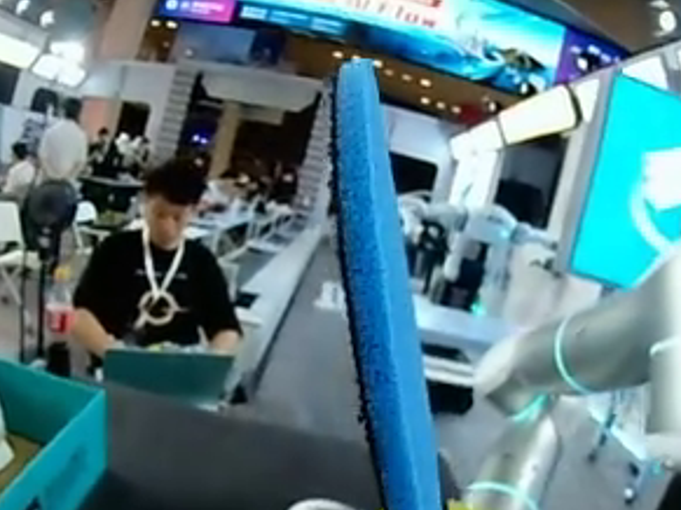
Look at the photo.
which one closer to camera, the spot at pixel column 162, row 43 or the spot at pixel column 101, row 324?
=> spot at pixel column 101, row 324
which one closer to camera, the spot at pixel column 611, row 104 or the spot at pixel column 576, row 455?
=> spot at pixel column 611, row 104
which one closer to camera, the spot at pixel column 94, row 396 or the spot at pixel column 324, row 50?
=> spot at pixel column 94, row 396
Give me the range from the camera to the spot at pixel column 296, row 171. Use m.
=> 6.94
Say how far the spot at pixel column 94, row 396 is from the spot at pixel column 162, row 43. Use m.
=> 7.41
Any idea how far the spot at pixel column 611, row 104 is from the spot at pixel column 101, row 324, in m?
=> 1.76
